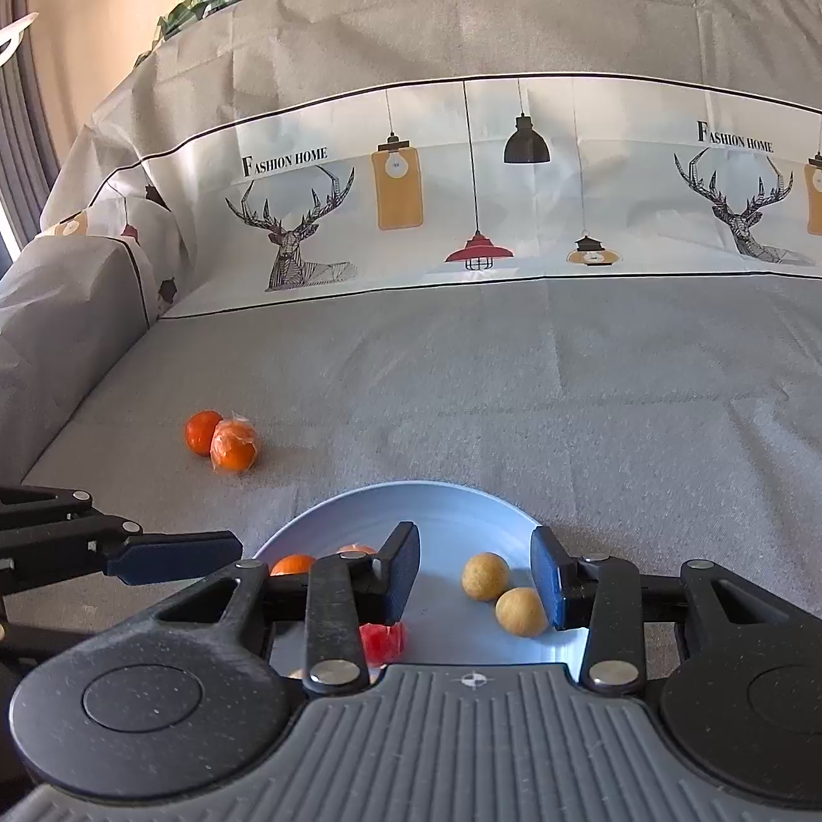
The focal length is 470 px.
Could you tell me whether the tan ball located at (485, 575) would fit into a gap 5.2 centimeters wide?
yes

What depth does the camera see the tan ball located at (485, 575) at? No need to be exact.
The camera sees the tan ball located at (485, 575) at a depth of 24 centimeters.

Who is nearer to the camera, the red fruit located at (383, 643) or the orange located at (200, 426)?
Between the orange located at (200, 426) and the red fruit located at (383, 643), the nearer to the camera turns out to be the red fruit.

